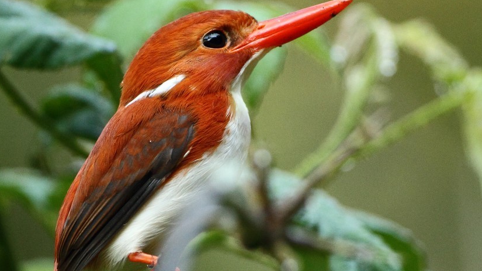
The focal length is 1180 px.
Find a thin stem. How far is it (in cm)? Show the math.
Location: (369, 145)
Edge pixels: (280, 208), (457, 92)
Span in pixels = √((457 - 280)² + (208 - 92)²) = 212 px
Actual span ≈ 6.3 cm
Distance = focal length × actual span / span in pixels = 1180 × 6.3 / 212 = 35.1 cm
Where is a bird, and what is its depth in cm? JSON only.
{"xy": [161, 145], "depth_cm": 30.2}
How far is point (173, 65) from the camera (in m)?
0.31
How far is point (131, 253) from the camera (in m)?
0.29
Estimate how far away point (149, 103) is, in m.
0.30
